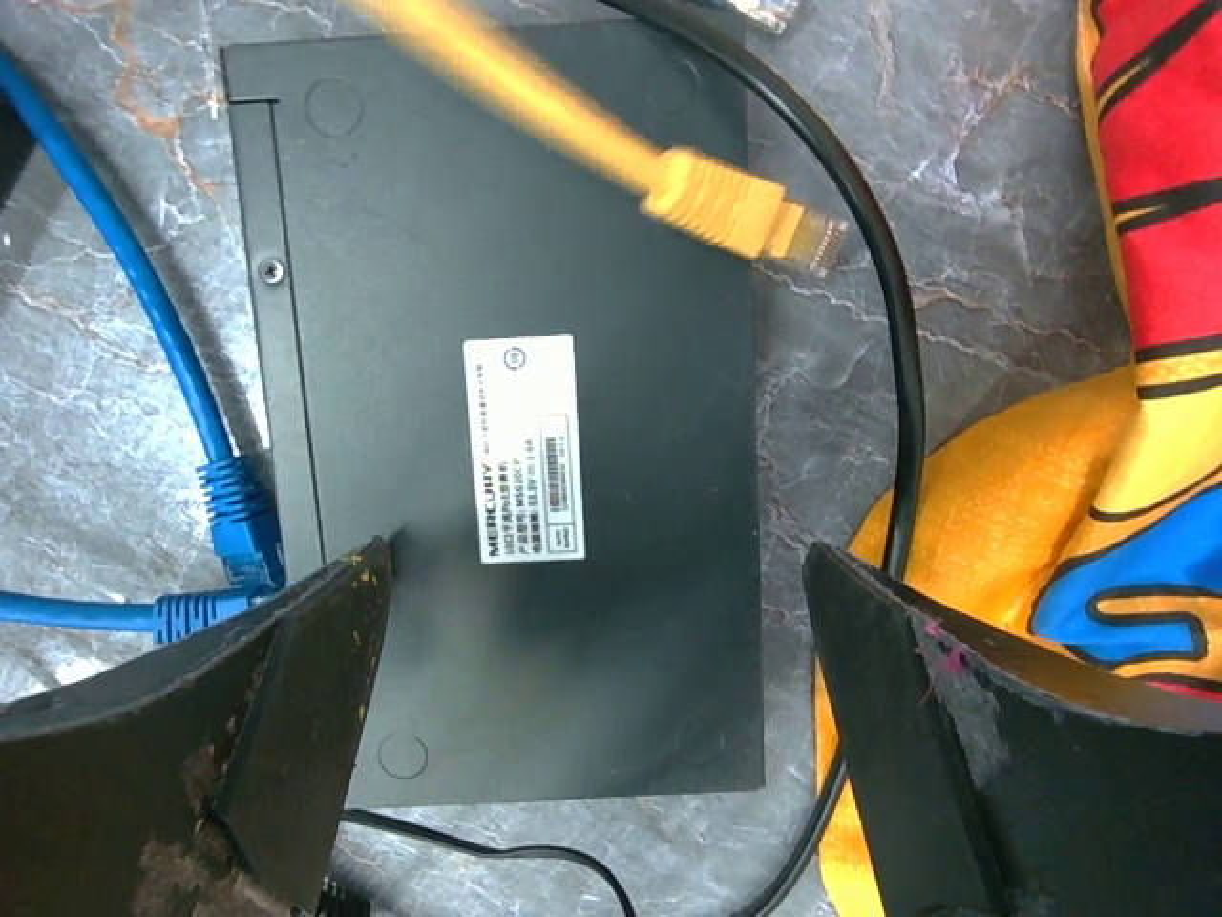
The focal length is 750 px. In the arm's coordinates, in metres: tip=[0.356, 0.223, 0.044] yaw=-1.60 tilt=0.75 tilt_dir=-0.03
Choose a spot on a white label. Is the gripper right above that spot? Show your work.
White label: at (520, 377)
Where the gripper would land: (598, 559)
Offset right in the picture ≈ -0.015 m
Offset up in the picture ≈ 0.037 m
Picture right, in the arm's axes = (cos(yaw), sin(yaw)) = (cos(-1.60), sin(-1.60)) = (-0.029, -1.000)
Picture up, in the arm's axes = (-sin(yaw), cos(yaw)) = (1.000, -0.029)
Move = offset right × picture right + offset up × picture up = -0.015 × (-0.029, -1.000) + 0.037 × (1.000, -0.029) = (0.037, 0.014) m
Target = tip + move = (0.356, 0.223) + (0.037, 0.014) = (0.393, 0.237) m
Distance to move = √(0.037² + 0.014²) = 0.040 m
Lined up (within 0.02 m)? 0.040 ≥ 0.02, so no
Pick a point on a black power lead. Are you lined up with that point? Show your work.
Black power lead: at (825, 148)
Where the gripper would land: (598, 559)
Offset right in the picture ≈ 0.043 m
Offset up in the picture ≈ 0.078 m
Picture right, in the arm's axes = (cos(yaw), sin(yaw)) = (cos(-1.60), sin(-1.60)) = (-0.029, -1.000)
Picture up, in the arm's axes = (-sin(yaw), cos(yaw)) = (1.000, -0.029)
Move = offset right × picture right + offset up × picture up = 0.043 × (-0.029, -1.000) + 0.078 × (1.000, -0.029) = (0.077, -0.045) m
Target = tip + move = (0.356, 0.223) + (0.077, -0.045) = (0.433, 0.178) m
Distance to move = √(0.077² + (-0.045)²) = 0.089 m
Lined up (within 0.02 m)? 0.089 ≥ 0.02, so no
